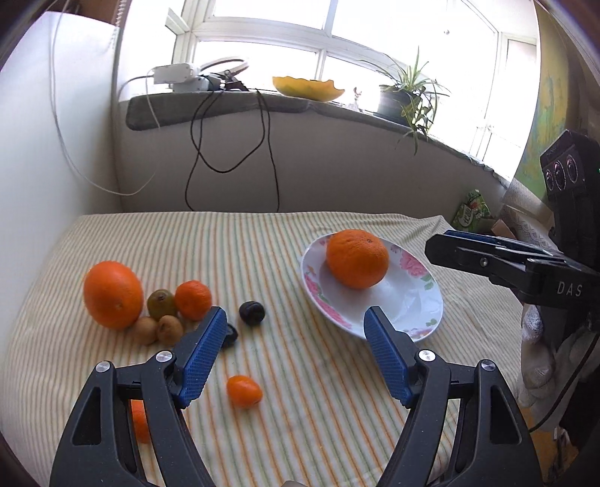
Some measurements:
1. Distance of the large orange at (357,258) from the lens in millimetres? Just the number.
231
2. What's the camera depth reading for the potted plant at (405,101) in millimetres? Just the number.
454
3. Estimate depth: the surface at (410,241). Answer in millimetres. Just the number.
388
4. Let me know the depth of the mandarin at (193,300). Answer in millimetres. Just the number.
188
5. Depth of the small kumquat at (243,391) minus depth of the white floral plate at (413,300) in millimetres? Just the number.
-114
